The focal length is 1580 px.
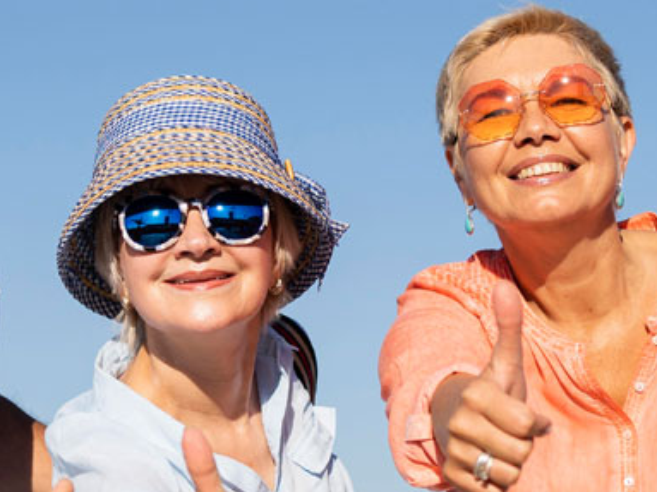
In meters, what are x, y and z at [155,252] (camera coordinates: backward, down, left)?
(-4.78, 0.02, 0.52)

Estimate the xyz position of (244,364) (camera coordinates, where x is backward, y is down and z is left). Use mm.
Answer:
(-5053, 378, 267)

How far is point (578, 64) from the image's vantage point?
17.1 feet

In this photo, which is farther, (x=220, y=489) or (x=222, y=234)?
(x=222, y=234)

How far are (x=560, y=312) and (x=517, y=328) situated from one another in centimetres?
121

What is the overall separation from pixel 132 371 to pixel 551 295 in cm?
139

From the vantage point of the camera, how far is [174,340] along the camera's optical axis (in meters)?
4.85

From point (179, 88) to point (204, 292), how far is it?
75cm

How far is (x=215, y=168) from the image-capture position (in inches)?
184

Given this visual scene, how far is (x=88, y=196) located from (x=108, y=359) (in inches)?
20.0

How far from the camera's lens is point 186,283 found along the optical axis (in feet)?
15.6

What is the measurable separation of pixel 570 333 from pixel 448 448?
1456 mm

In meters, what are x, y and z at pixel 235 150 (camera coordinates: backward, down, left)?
(-4.84, -0.29, 0.28)

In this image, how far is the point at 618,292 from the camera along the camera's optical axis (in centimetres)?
518

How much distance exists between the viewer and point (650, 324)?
5.08 m

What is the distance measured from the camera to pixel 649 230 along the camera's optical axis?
18.2ft

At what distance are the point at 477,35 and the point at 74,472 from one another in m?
2.01

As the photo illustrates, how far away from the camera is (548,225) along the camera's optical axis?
5012 mm

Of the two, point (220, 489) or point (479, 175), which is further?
point (479, 175)

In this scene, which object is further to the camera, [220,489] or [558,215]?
[558,215]

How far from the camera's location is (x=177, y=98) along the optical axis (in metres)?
5.04
